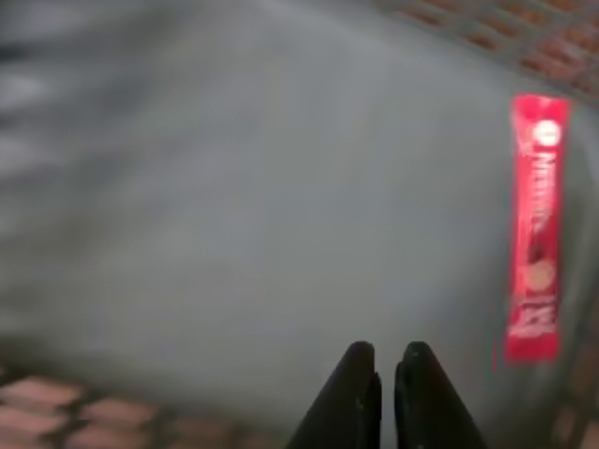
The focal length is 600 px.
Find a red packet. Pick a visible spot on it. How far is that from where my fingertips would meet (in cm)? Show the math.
Where the fingertips would meet: at (377, 375), depth ≈ 9.5 cm
Red packet: at (539, 112), depth ≈ 34.6 cm
Ahead = object depth − fingertip depth = 34.6 − 9.5 = 25.1 cm
Right of the fingertips ≈ 9.2 cm
Down from the fingertips ≈ -6.5 cm
Total distance = √(ahead² + right² + down²) = √(25.1² + 9.2² + (-6.5)²) = 27.5 cm
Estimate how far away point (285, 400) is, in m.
0.310
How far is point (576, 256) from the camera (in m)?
0.354
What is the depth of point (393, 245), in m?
0.328
